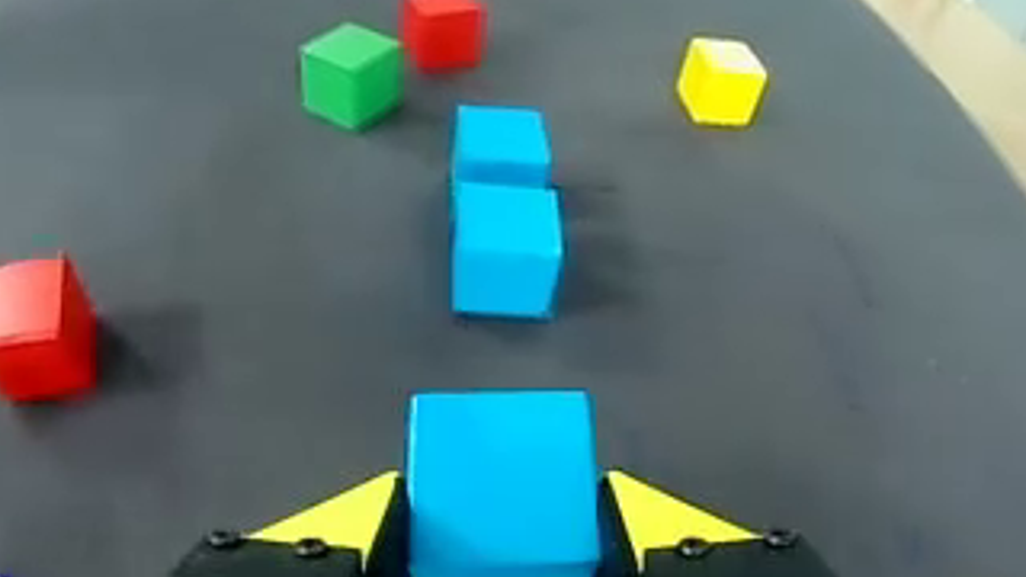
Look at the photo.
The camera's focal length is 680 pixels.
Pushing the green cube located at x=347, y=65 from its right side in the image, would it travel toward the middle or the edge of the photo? The edge
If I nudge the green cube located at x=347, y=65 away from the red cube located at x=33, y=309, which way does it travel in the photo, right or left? Right
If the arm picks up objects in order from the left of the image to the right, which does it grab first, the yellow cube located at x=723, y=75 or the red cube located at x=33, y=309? The red cube
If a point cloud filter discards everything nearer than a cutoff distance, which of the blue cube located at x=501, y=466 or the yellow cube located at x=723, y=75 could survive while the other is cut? The yellow cube
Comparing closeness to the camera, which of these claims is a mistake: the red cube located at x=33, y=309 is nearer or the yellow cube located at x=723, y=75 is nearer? The yellow cube is nearer
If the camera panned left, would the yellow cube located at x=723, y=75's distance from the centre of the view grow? Yes
